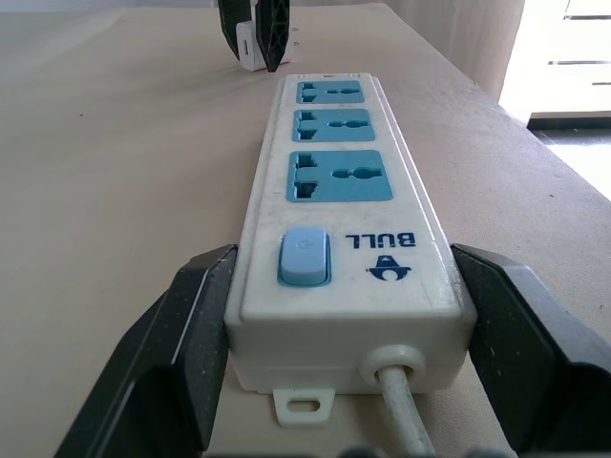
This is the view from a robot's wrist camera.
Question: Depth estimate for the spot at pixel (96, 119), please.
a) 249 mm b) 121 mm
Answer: a

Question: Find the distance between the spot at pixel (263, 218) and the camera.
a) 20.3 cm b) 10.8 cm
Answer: b

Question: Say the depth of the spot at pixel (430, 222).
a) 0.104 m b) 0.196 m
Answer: a

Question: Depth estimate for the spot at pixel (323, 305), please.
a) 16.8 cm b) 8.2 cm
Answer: b

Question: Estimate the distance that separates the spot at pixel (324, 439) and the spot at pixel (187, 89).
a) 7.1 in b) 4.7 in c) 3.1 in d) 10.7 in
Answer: d

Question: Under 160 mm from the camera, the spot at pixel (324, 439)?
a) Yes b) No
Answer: a

